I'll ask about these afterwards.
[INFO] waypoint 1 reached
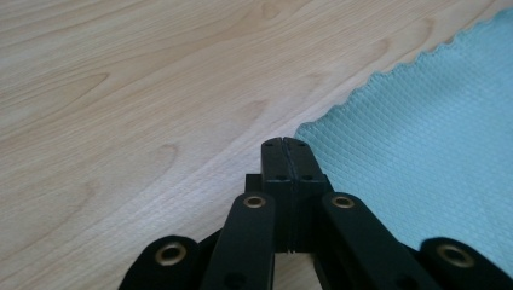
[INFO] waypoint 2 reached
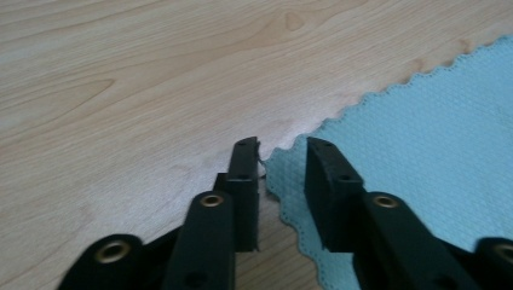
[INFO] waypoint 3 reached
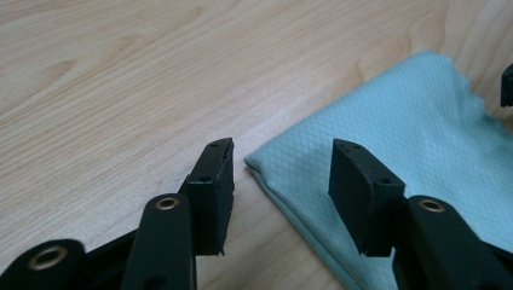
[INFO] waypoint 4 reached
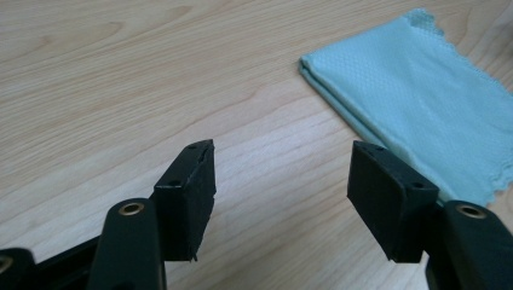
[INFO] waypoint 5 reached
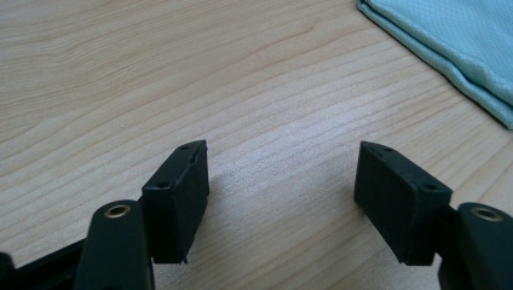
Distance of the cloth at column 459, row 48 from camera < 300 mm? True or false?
True
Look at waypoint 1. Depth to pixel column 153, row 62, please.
153 mm
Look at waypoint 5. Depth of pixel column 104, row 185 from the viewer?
108 mm
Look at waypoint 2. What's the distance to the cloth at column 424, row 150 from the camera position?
120 mm
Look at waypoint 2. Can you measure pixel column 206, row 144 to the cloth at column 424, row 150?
100 mm
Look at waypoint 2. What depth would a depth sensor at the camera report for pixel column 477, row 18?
158 mm
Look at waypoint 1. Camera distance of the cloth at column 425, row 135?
109 mm
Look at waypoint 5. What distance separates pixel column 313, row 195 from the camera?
106 mm
